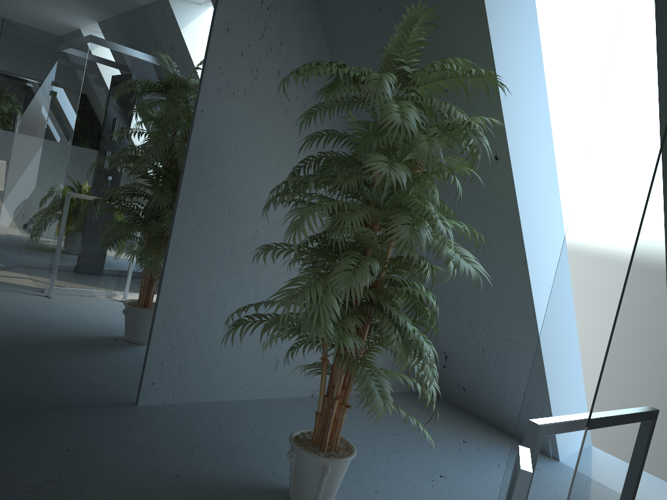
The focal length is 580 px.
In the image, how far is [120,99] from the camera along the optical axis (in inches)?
104

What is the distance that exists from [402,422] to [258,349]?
1.02 m

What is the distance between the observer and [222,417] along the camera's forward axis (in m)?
3.07

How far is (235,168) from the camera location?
10.0ft

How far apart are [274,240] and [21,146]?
53.2 inches

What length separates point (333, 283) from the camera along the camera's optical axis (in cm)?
201

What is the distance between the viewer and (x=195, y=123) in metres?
2.87

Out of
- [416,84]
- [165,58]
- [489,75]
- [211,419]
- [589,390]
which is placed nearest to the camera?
[589,390]

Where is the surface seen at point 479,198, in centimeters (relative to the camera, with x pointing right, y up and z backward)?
(74, 26, -293)

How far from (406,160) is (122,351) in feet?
5.58

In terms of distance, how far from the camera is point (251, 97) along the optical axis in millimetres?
3026

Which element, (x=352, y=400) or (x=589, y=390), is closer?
(x=589, y=390)

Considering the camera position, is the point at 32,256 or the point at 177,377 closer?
the point at 32,256

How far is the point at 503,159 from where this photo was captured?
2680mm

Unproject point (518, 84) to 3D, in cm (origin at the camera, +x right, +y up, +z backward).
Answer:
(82, 74, -257)

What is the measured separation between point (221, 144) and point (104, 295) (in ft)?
3.10

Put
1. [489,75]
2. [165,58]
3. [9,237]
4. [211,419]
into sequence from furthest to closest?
[211,419] > [165,58] > [9,237] > [489,75]

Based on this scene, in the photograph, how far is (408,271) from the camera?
2630 millimetres

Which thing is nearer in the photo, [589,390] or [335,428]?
[589,390]

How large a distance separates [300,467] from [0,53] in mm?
2060

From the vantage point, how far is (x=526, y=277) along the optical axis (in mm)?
2949

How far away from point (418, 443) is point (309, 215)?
194cm

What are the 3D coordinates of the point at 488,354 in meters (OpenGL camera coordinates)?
(0.95, -0.64, -3.54)
